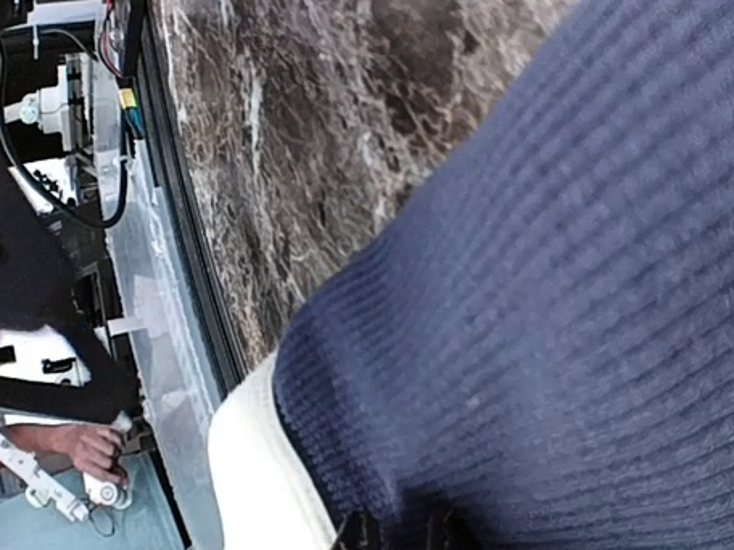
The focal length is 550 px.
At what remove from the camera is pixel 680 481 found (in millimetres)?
48

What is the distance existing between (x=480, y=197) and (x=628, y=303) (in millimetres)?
23

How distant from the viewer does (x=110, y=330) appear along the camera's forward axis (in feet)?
2.41

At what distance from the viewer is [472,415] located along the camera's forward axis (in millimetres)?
73

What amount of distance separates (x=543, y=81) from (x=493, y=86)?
1.6 cm

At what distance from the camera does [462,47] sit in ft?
0.24

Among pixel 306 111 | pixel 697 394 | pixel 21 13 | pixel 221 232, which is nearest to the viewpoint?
pixel 697 394

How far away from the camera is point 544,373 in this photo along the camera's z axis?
0.200 feet

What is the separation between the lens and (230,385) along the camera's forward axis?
22.7cm

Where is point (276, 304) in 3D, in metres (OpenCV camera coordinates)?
(-0.026, 0.008, 0.155)

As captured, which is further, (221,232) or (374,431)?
(221,232)

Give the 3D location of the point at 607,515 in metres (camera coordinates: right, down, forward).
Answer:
(0.028, 0.029, 0.057)

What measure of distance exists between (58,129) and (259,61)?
1268 mm

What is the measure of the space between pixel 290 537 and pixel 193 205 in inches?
6.03

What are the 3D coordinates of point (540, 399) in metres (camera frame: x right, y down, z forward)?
(0.020, 0.015, 0.062)

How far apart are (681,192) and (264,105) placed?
4.54 inches

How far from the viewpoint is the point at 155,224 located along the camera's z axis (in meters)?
0.29

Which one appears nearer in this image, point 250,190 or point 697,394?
point 697,394

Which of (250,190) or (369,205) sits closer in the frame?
(369,205)

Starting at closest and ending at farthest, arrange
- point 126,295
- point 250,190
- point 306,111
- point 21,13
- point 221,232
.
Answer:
point 306,111, point 250,190, point 221,232, point 21,13, point 126,295

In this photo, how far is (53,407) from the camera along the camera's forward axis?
0.13 m

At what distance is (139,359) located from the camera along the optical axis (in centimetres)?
61.6

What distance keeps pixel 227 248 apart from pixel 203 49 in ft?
0.24
